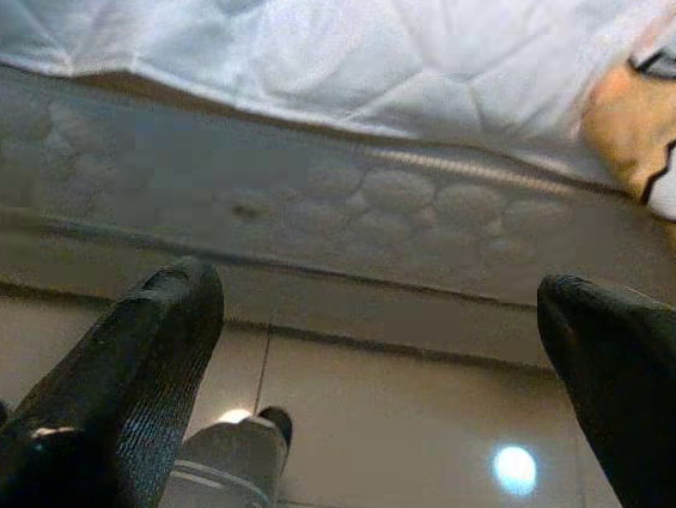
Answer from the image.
**what is distance of point (623, 475) to the camera**
8 cm

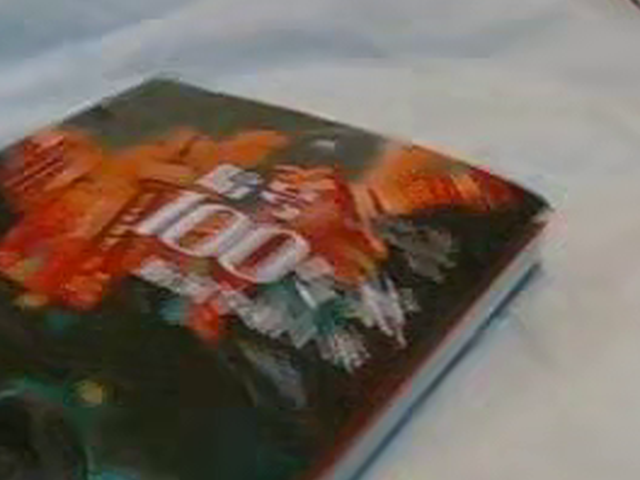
**what is distance of the book at (120, 272) to the camera**
24 cm

